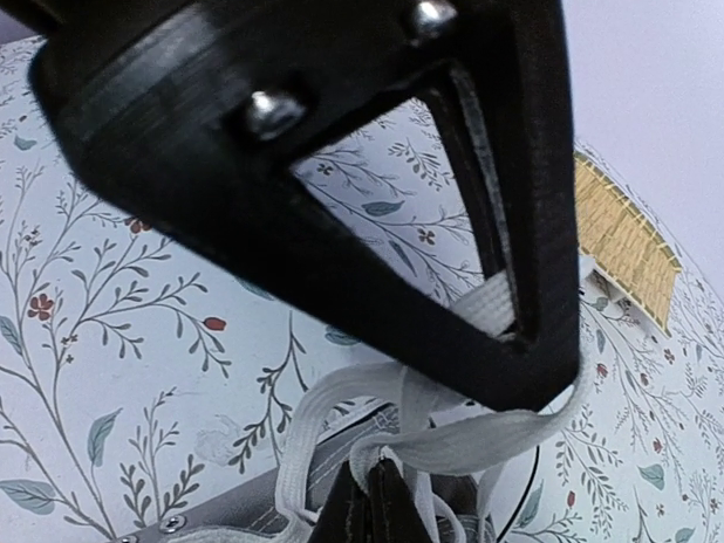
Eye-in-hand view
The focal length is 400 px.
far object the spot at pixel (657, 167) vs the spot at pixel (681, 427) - The spot at pixel (657, 167).
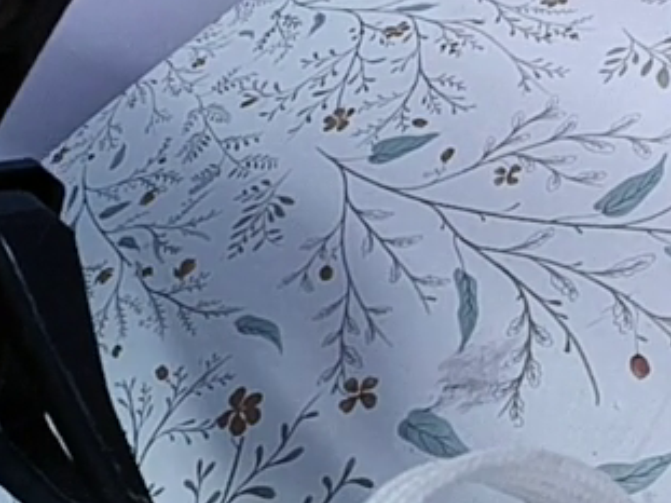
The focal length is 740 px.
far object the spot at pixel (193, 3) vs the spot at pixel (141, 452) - The spot at pixel (193, 3).
